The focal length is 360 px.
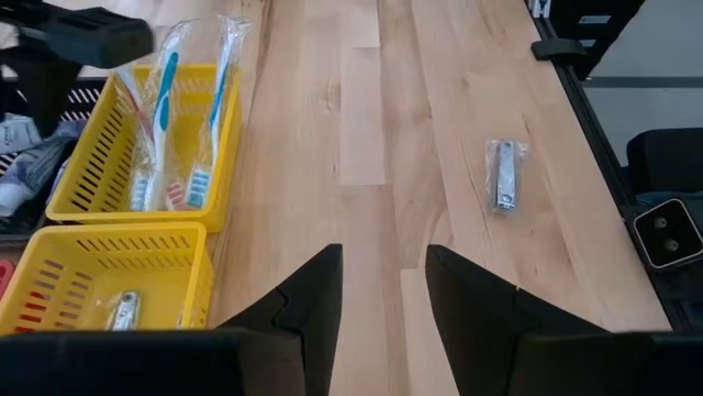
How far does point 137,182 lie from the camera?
0.894 ft

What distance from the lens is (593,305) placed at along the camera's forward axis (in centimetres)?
26.6

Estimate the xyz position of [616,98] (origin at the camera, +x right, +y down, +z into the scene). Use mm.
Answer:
(1163, -457, 1560)

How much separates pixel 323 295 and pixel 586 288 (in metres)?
0.275

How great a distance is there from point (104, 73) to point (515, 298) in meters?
0.470

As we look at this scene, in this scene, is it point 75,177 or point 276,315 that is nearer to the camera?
point 276,315

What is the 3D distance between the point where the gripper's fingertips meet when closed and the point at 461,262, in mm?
26

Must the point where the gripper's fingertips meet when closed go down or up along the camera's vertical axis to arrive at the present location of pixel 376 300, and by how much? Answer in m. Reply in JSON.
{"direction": "down", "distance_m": 0.055}

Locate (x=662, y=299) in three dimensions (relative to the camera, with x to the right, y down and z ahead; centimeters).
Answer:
(23.4, 7.4, 26.7)

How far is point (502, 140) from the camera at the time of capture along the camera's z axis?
345mm

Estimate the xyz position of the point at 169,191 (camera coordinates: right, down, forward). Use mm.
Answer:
(-144, -8, 276)

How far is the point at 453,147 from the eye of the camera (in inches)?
13.40

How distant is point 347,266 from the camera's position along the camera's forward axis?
0.919ft

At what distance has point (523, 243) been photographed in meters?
0.290

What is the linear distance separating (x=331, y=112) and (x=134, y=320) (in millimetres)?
246

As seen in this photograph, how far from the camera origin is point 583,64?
413mm

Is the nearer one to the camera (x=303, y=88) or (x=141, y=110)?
(x=141, y=110)

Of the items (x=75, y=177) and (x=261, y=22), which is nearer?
(x=75, y=177)

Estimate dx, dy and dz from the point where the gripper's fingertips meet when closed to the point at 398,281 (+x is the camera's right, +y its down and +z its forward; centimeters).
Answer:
(2.4, 4.2, 16.5)

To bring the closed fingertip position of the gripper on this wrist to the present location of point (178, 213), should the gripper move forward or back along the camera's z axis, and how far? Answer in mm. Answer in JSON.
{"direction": "forward", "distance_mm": 128}

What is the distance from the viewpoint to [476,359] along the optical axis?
73 mm

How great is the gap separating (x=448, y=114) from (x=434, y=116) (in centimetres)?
1.5

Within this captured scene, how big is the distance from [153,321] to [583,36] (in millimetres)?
692

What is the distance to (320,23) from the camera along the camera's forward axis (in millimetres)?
436

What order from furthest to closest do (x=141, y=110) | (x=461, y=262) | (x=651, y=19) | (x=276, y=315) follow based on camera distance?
(x=651, y=19), (x=141, y=110), (x=461, y=262), (x=276, y=315)

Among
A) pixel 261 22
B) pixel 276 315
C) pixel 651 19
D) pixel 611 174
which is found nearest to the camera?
pixel 276 315

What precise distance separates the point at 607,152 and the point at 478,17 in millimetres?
232
